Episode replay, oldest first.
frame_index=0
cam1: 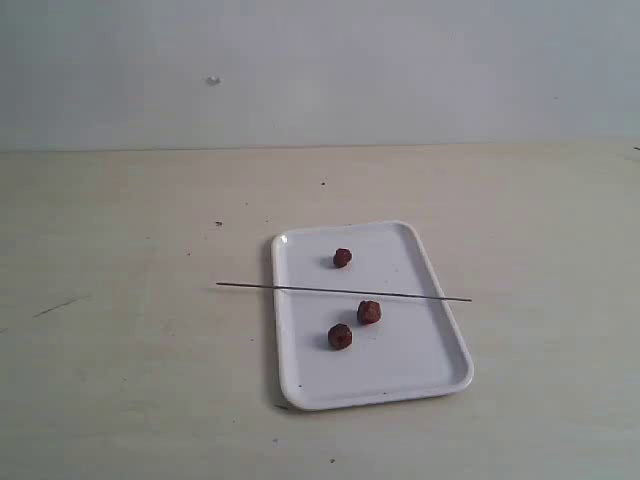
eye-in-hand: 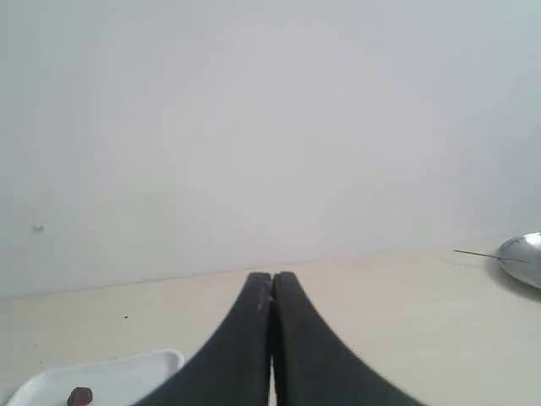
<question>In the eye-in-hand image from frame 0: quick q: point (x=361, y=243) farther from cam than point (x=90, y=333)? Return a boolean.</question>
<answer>true</answer>
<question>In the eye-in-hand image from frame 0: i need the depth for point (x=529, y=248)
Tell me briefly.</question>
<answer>0.610 meters, roughly.</answer>
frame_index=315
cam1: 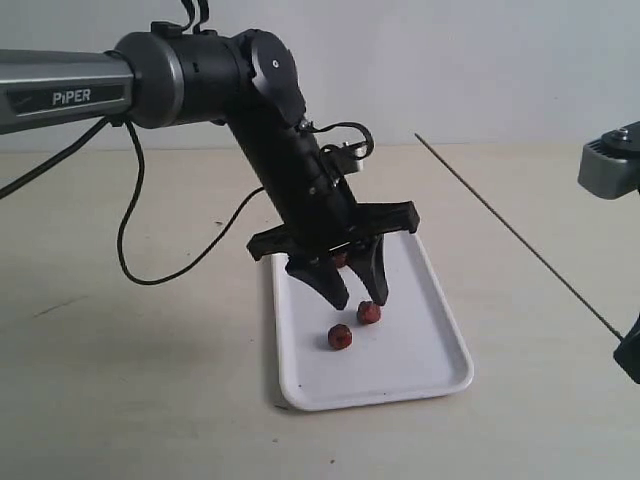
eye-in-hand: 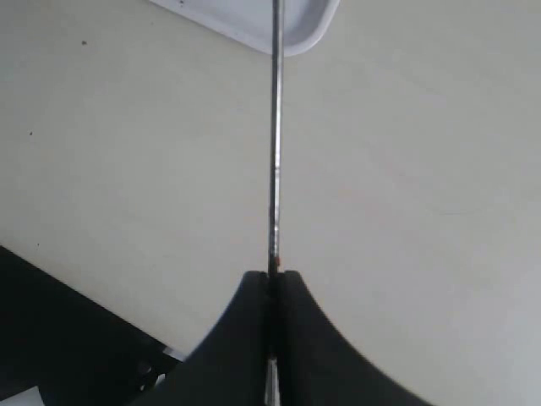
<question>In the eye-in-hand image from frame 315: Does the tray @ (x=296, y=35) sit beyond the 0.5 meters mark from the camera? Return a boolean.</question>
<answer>false</answer>
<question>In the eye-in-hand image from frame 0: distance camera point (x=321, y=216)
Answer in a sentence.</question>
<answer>I'd estimate 0.666 meters.</answer>
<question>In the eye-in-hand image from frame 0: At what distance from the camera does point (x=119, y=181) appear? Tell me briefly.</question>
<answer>Roughly 0.663 meters.</answer>
